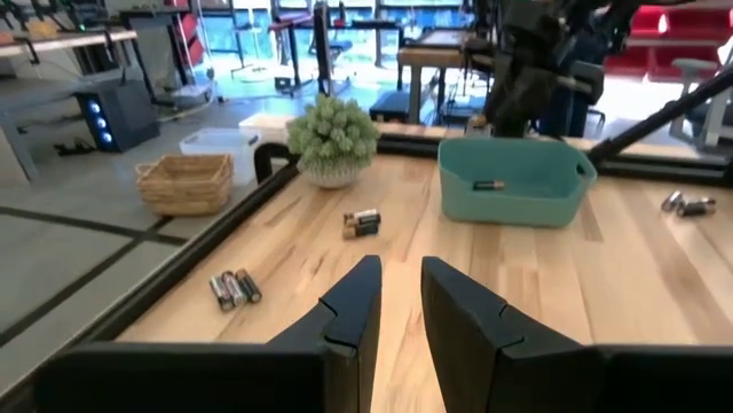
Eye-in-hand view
If only the right half of the picture were kept, would the teal bin at (545, 172) be cropped out? -> no
If this image were mirrored top-to-bottom, would the plant then be to the right or left of the black-and-silver battery at (672, 202)? -> left
If this image had been mistakenly mirrored left-to-right, on which side of the plant would the black-and-silver battery at (672, 202) appear, left or right? -> left
